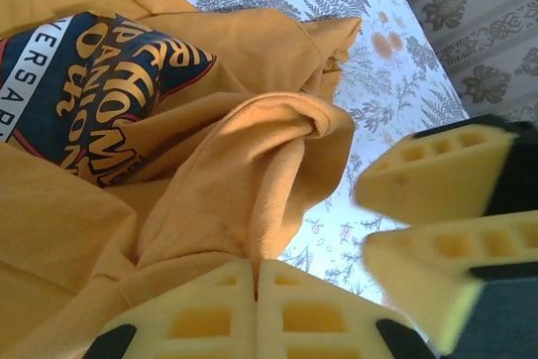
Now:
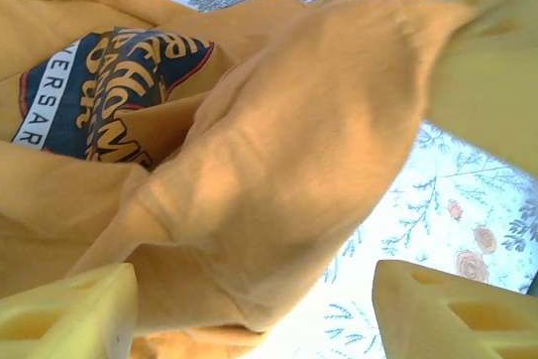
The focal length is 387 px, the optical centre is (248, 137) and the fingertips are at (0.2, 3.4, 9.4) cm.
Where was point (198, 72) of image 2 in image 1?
[194, 84]
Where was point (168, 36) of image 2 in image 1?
[175, 42]
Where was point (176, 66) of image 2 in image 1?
[176, 75]
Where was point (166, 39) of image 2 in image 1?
[174, 46]
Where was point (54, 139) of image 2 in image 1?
[28, 122]
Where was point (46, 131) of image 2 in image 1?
[19, 111]
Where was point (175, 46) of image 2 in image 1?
[181, 55]
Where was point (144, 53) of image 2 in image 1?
[150, 58]
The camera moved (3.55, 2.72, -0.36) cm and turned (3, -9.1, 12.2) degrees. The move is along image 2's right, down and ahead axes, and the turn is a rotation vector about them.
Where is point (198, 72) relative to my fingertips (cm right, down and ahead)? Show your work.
Match in image 1: (194, 84)
Lens distortion: small
With the camera's turn undone = (194, 84) rotated by (-3, 9.1, -12.2) degrees = (248, 111)
Parallax in x = 248 - 198 = 50 px
Pixels from centre = 248 - 248 = 0 px
Depth = (focal length * move right - pixels from centre * move ahead) / parallax = (387 * 3.55 - 0 * (-0.36)) / 50 = (1373.85 - 0) / 50 = 1373.85 / 50 = 27.5 cm
Right of the camera = (x - centre x) * depth / focal length = (198 - 248) * 27.5 / 387 = -3.6 cm
Down from the camera = (y - centre y) * depth / focal length = (72 - 137) * 27.5 / 387 = -4.6 cm
From the fingertips = (right, down, depth) - fingertips = (-3.6, -4.6, 27.5) - (0.2, 3.4, 9.4) = (-3.8, -8.0, 18.1) cm
Would closing now pinch that exact spot? no
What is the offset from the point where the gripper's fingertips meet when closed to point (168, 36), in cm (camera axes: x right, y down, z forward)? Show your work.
Match in image 1: (175, 42)
Lens distortion: small
With the camera's turn undone = (175, 42) rotated by (-3, 9.1, -12.2) degrees = (222, 75)
Parallax in x = 222 - 168 = 54 px
Pixels from centre = 222 - 248 = -26 px
Depth = (focal length * move right - pixels from centre * move ahead) / parallax = (387 * 3.55 - (-26) * (-0.36)) / 54 = (1373.85 - 9.36) / 54 = 1364.49 / 54 = 25.3 cm
Right of the camera = (x - centre x) * depth / focal length = (168 - 248) * 25.3 / 387 = -5.2 cm
Down from the camera = (y - centre y) * depth / focal length = (36 - 137) * 25.3 / 387 = -6.6 cm
From the fingertips = (right, down, depth) - fingertips = (-5.2, -6.6, 25.3) - (0.2, 3.4, 9.4) = (-5.4, -10.0, 15.9) cm
Would closing now pinch that exact spot? no
